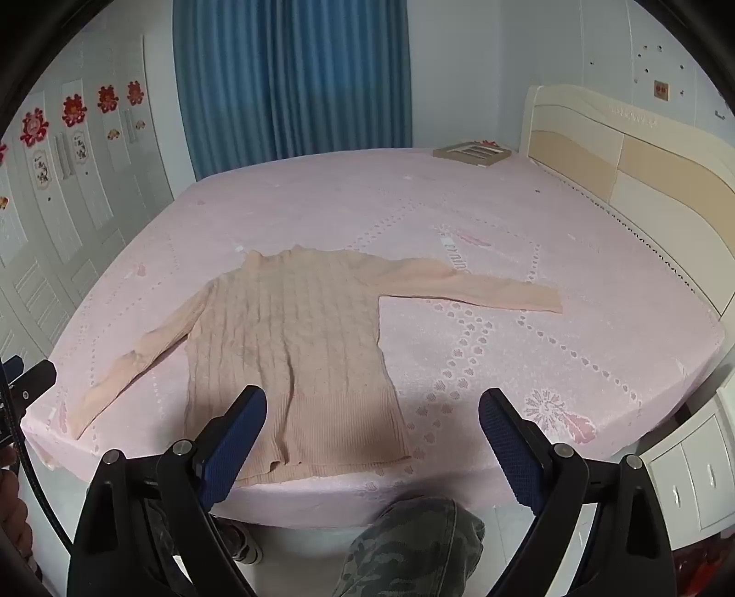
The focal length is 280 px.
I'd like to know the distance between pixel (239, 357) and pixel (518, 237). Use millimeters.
Roughly 737 mm.

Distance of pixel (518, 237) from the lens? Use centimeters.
Maybe 69.8 cm.

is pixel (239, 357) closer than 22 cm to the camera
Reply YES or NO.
NO

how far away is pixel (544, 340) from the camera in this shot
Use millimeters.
I'd say 434 mm.

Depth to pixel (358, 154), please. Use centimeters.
Close to 142.4 cm.

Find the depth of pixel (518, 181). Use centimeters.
Its depth is about 108.9 cm.

